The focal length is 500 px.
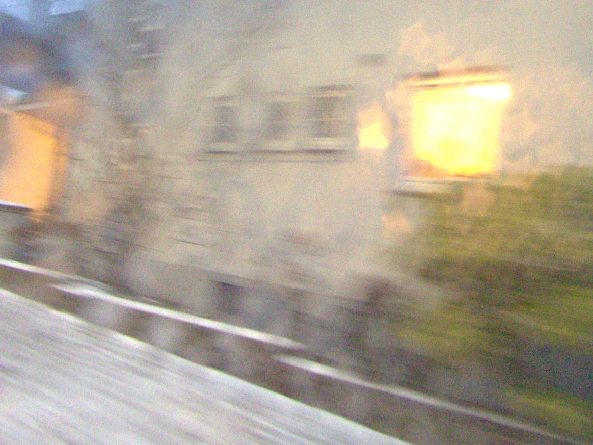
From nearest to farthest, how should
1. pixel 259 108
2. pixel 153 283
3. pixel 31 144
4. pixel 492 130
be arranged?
pixel 492 130, pixel 259 108, pixel 153 283, pixel 31 144

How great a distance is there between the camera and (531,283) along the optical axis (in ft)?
11.0

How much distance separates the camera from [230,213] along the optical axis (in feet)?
24.5

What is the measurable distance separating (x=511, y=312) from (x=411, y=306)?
1.46 m

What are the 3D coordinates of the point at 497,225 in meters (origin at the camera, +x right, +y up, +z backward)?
(1.24, -0.02, -3.00)

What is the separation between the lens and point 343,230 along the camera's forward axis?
20.2 ft

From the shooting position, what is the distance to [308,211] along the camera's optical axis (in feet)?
21.5

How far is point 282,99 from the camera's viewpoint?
6.97 m

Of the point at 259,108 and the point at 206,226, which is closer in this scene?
the point at 259,108

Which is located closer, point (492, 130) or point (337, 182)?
point (492, 130)

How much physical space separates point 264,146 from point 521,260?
15.2 feet

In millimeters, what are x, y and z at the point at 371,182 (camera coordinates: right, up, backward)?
(899, 459, -5954)

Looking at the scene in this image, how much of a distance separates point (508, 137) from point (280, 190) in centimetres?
309

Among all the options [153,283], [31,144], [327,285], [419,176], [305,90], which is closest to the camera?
[419,176]

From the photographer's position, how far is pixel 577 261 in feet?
9.53

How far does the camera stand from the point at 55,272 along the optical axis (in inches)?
260

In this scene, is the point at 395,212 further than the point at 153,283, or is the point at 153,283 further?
the point at 153,283

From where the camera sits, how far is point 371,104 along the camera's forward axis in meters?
6.01

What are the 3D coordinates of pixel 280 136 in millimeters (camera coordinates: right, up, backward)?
(-201, 1104, -6722)

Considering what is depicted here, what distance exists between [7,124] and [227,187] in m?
8.27

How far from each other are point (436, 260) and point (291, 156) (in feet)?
12.3

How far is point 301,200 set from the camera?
6.63m

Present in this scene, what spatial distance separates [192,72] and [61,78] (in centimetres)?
1038
